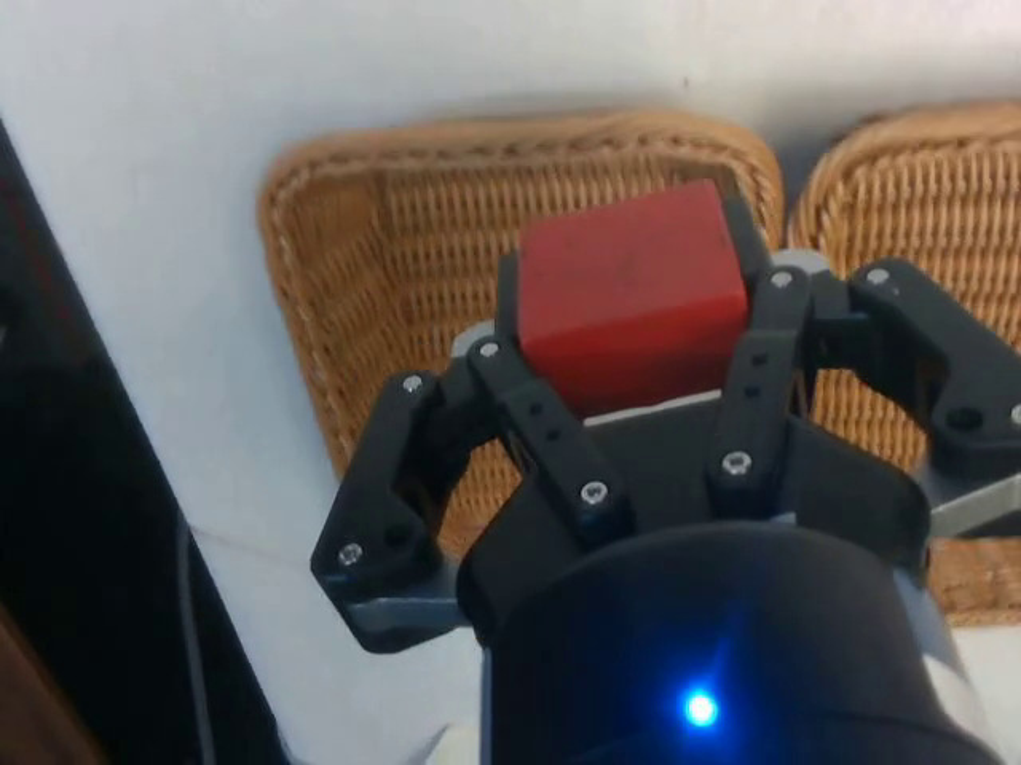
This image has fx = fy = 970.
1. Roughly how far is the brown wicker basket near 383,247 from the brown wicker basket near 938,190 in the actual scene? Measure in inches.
9.4in
